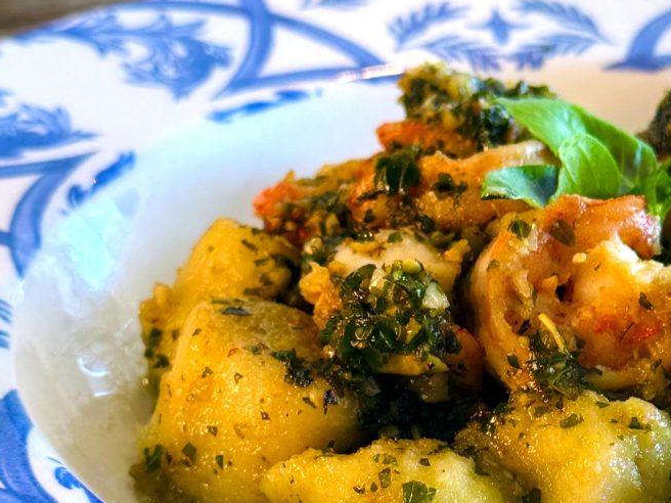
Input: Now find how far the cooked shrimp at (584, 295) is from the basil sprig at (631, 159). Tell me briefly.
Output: 1.5 in or so.
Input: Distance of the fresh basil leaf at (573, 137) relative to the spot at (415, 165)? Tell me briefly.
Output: I'd say 1.0 in.
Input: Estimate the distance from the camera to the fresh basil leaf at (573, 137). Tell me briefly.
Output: I'd estimate 13.9 in.
